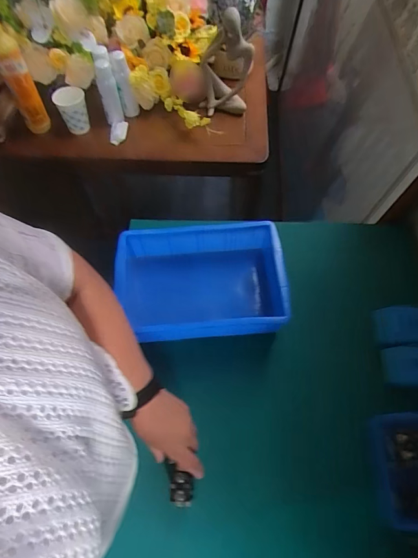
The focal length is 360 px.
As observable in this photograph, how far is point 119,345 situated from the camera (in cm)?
47.0

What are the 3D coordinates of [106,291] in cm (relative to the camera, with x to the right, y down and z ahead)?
(-13.2, 1.6, 46.5)

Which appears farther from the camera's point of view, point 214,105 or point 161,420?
point 214,105

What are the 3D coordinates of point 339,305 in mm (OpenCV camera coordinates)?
(240, 50, 665)

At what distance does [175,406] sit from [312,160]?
160.1cm

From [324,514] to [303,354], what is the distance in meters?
0.23

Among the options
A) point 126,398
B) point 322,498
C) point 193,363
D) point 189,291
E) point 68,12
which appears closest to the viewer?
point 126,398

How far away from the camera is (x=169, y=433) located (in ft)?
1.56

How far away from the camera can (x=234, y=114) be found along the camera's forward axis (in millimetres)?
976

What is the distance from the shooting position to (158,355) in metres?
0.63

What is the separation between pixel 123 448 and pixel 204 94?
94.3 centimetres

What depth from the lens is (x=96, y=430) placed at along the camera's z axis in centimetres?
34.2

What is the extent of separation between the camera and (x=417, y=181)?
2.326 ft

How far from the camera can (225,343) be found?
25.39 inches

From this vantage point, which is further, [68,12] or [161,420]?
[68,12]

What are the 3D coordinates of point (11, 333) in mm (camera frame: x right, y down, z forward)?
(-143, 40, 261)

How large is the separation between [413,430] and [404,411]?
28 millimetres

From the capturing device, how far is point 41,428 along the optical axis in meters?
0.27

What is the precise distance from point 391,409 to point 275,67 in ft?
7.73

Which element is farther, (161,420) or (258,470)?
(258,470)

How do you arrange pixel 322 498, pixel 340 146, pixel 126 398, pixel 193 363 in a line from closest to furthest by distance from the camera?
pixel 126 398, pixel 322 498, pixel 193 363, pixel 340 146

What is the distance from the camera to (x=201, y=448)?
571 mm

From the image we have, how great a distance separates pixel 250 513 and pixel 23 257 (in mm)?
472
